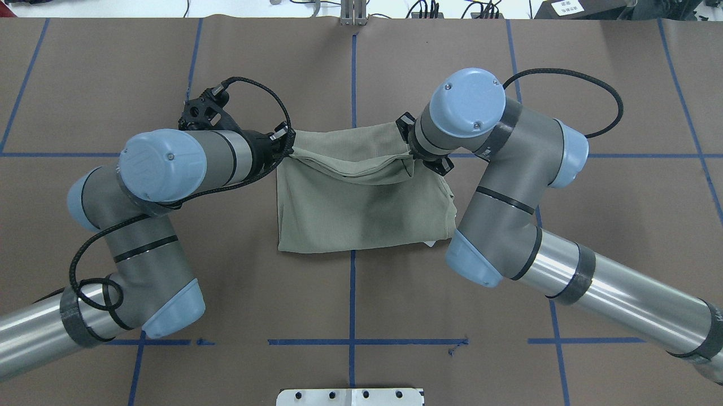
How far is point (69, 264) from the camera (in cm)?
81.1
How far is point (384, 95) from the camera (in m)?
0.962
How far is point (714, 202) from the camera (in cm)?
86.3
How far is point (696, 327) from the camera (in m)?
0.452
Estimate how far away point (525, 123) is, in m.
0.457
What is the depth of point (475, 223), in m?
0.482
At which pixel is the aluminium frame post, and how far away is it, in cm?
(353, 12), 99.2 cm
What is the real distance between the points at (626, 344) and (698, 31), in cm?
85.3
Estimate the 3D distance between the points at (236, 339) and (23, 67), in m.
0.871
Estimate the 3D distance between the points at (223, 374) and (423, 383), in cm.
37.2
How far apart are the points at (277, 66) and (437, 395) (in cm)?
82.0
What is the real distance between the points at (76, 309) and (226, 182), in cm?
21.8
